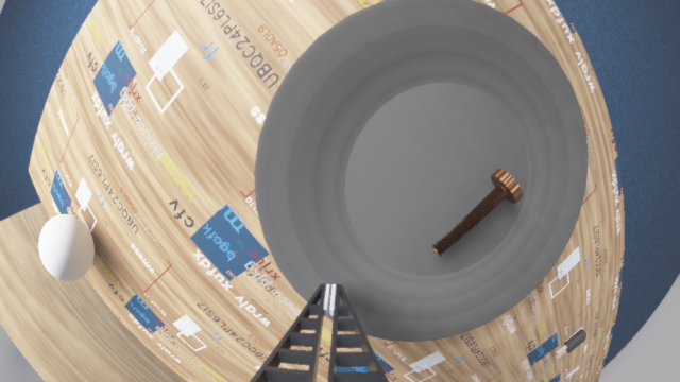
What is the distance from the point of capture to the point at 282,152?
0.428ft

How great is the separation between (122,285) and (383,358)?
0.277 metres

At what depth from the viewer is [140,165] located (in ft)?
0.505

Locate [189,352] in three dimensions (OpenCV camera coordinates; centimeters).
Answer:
(-16.8, 18.2, 21.2)

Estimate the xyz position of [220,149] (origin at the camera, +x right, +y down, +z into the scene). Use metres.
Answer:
(-0.076, -0.027, 0.150)

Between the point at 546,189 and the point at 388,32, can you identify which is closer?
the point at 388,32

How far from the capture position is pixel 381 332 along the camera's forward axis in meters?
0.160

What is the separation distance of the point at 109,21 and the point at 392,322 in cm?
33.6

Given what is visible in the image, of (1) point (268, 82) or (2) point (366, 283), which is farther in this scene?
(2) point (366, 283)

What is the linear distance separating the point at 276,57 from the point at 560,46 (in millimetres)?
207

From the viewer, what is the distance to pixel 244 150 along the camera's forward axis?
0.150m

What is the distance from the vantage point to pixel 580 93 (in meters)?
0.129

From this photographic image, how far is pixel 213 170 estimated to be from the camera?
0.505 feet

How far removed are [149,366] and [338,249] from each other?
43.5 cm

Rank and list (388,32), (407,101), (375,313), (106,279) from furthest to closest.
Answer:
(106,279) → (375,313) → (407,101) → (388,32)

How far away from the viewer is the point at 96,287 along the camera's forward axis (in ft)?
0.647

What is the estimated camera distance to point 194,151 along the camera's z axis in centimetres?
15.1
